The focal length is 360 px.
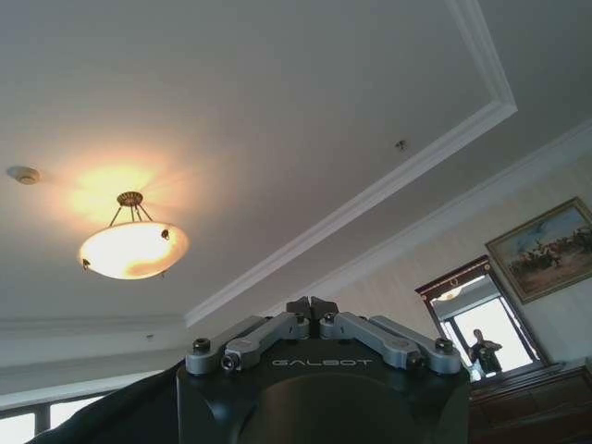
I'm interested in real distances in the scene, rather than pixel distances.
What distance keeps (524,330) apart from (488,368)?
0.441 metres

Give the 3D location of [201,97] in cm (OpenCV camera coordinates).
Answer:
(-42.0, -58.7, 167.3)

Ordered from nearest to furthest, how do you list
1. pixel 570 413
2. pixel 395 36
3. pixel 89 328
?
pixel 395 36
pixel 570 413
pixel 89 328

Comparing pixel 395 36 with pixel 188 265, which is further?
pixel 188 265

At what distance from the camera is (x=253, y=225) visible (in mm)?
2846

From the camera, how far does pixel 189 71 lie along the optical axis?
154.3 cm

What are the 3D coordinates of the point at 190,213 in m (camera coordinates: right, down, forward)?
(-0.684, -0.074, 2.434)

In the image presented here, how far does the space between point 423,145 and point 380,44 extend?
3.551ft

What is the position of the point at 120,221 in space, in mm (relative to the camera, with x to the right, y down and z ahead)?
(-1070, -17, 2254)

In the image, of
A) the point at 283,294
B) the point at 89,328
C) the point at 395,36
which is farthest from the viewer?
the point at 283,294

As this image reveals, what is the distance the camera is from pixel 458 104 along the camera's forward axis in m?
2.337

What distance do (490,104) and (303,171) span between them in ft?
4.432

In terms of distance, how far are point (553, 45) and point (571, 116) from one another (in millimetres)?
1051

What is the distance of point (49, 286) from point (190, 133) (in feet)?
5.787

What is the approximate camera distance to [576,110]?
2.676 m

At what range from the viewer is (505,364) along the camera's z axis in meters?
2.973

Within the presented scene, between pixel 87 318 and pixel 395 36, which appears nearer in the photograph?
pixel 395 36

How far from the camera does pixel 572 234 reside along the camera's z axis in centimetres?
284.2

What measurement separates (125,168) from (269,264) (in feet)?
6.050

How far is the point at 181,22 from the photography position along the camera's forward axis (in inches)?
53.57

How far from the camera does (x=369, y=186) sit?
2.906m

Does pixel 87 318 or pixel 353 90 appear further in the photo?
pixel 87 318

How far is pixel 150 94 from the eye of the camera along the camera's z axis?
1.575 metres
